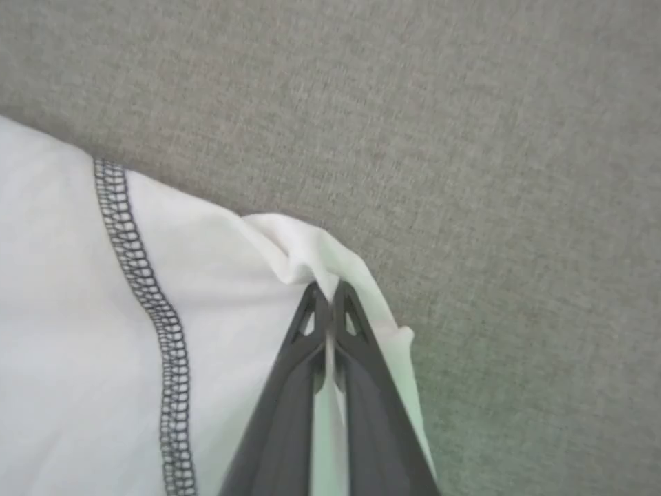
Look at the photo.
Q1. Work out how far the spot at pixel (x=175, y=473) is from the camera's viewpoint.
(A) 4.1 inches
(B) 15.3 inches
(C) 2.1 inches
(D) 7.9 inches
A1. (A)

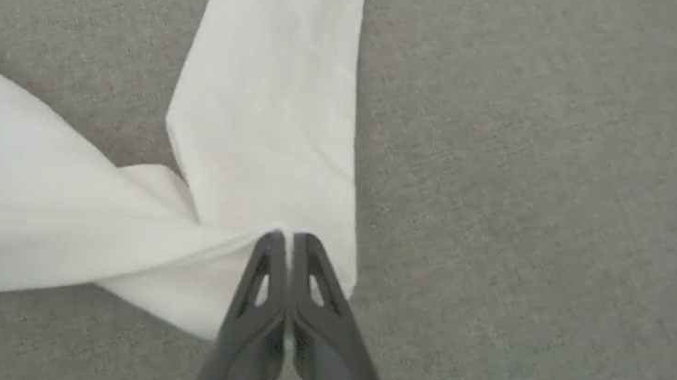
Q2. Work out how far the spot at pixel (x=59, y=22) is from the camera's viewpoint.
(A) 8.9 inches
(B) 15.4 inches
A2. (A)

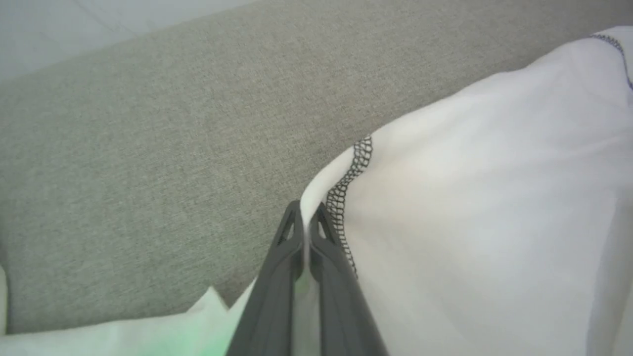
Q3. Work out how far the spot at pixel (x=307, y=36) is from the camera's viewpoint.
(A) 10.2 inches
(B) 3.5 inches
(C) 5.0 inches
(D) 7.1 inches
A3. (D)

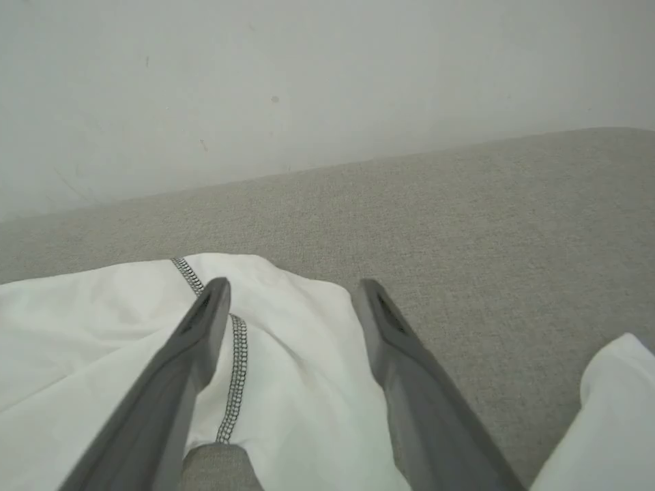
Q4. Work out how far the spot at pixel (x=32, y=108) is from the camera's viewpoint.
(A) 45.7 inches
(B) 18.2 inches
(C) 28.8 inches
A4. (B)

